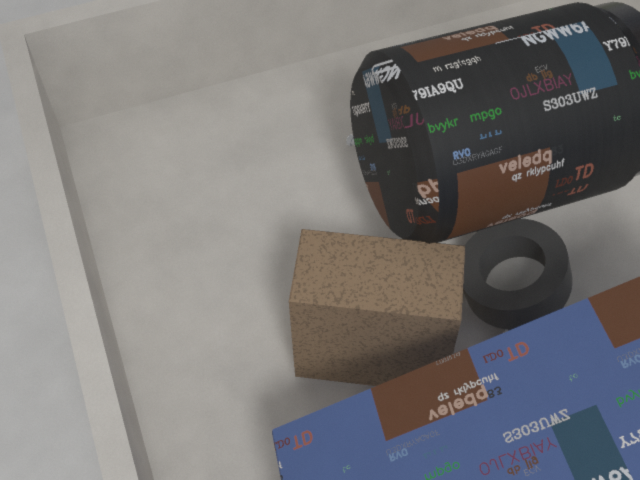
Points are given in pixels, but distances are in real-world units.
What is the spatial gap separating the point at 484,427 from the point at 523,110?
12.9cm

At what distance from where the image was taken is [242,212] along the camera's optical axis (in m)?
0.482

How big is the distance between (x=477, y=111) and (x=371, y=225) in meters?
0.136

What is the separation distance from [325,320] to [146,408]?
10.5cm

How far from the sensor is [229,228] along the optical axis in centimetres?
47.6

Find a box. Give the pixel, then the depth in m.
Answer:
(373, 306), 0.363 m

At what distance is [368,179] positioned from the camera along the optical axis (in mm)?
418

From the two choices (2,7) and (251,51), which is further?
(2,7)

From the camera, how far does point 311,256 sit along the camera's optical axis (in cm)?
37.7

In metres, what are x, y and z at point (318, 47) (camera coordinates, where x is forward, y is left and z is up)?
(0.541, 0.001, 0.117)

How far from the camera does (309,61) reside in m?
0.545

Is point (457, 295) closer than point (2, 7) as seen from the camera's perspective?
Yes

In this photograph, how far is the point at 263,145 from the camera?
50.8 centimetres

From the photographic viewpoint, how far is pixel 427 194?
35.6cm

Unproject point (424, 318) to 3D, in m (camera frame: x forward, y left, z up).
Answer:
(0.363, -0.043, -0.032)

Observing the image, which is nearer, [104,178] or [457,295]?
[457,295]

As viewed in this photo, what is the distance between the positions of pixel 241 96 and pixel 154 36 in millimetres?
65

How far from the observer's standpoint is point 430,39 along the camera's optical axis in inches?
14.86
